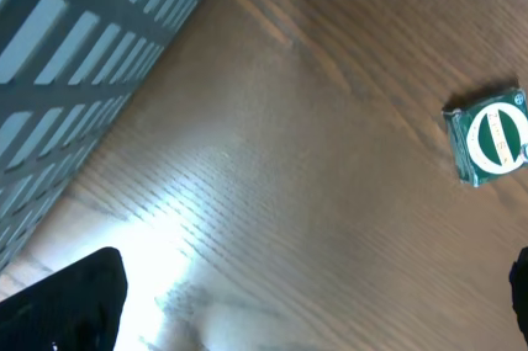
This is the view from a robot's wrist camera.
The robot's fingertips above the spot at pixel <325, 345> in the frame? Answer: yes
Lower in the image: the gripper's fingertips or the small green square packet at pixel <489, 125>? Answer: the gripper's fingertips
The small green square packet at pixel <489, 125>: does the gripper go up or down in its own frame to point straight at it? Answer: down
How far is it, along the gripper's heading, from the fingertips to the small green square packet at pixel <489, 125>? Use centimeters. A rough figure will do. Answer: ~21 cm
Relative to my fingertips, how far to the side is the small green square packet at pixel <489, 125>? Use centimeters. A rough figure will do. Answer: right 14 cm
